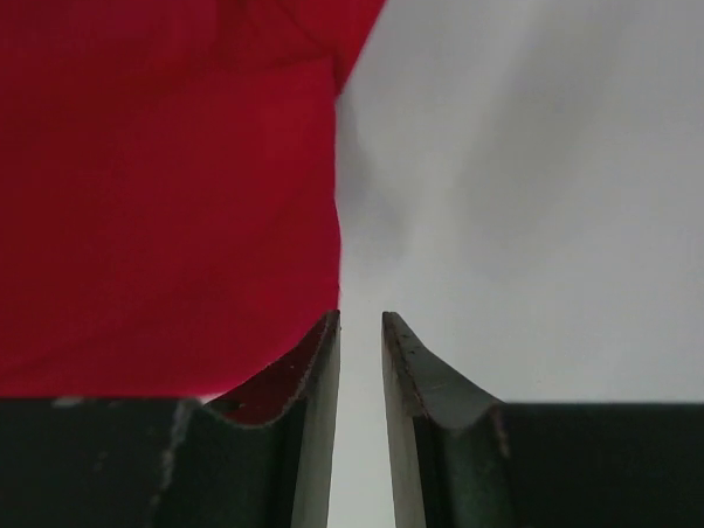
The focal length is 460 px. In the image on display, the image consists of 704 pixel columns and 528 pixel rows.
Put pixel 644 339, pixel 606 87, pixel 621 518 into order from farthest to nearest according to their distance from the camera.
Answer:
pixel 644 339
pixel 606 87
pixel 621 518

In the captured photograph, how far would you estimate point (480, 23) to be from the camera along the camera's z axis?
0.23 metres

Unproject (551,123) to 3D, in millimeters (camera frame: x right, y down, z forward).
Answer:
(102, -72, 229)

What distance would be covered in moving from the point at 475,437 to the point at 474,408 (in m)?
0.03

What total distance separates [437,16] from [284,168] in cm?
11.4

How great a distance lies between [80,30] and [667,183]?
29.5 centimetres

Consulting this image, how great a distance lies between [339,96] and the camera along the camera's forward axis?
0.27m

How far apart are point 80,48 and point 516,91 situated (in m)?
0.22

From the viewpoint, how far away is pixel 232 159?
0.828 feet

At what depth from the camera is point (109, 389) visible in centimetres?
26.6

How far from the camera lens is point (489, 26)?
228 mm

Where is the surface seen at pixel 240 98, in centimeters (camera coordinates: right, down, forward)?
(-5.9, -8.8, 24.5)

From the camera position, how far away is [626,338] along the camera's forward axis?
9.61 inches

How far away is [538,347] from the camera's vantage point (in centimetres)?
26.4

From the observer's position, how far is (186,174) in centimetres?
25.1

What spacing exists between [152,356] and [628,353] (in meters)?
0.27

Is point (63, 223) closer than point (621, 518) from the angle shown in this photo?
No

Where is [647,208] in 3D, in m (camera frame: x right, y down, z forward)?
(0.148, -0.028, 0.223)

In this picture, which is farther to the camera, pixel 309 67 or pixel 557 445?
pixel 309 67

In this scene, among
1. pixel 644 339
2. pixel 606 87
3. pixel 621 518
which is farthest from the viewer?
pixel 644 339

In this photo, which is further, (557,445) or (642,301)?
(642,301)

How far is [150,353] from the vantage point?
0.27m

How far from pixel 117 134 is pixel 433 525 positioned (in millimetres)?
249
